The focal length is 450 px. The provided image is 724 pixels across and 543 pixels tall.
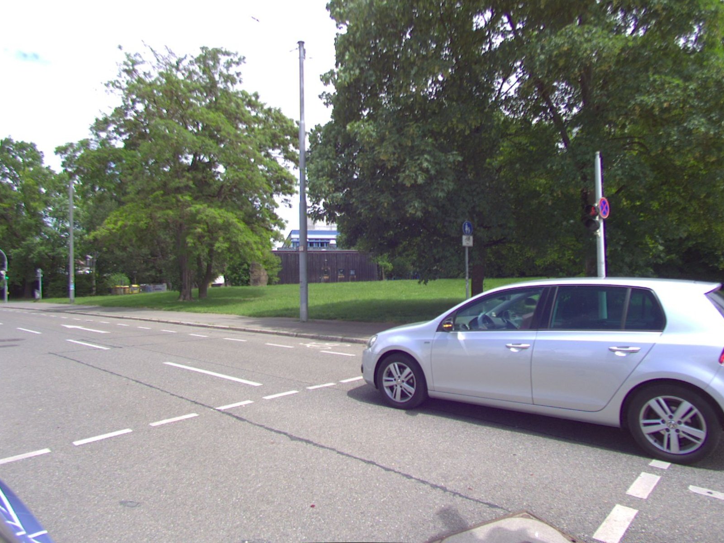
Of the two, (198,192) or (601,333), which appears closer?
(601,333)

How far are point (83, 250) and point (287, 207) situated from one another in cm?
3511

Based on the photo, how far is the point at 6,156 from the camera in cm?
5308

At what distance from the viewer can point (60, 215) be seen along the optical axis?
5272 centimetres

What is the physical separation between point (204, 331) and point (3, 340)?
5065 millimetres

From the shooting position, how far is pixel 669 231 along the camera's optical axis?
12.0 m

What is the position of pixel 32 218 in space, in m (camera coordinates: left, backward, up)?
(38.29, -52.23, 5.98)

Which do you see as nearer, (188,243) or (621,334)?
(621,334)

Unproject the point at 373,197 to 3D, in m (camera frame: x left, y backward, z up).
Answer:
(-0.31, -12.12, 1.92)

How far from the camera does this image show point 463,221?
13.3 meters

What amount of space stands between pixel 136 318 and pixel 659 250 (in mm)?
20400

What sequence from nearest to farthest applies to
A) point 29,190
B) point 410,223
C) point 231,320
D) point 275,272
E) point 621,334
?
1. point 621,334
2. point 410,223
3. point 231,320
4. point 275,272
5. point 29,190

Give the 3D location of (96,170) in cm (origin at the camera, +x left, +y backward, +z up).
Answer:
(1622, -2741, 598)

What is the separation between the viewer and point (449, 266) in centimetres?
1342

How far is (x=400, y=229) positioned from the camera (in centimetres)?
1515

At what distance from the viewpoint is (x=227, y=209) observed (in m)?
26.2

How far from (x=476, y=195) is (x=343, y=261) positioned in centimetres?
4458

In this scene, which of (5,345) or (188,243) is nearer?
(5,345)

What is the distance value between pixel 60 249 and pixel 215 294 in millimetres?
28350

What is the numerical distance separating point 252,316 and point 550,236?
1274 cm

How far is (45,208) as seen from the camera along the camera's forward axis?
174 ft

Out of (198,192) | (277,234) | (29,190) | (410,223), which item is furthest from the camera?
(29,190)

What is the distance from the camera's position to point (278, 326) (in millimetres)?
14476
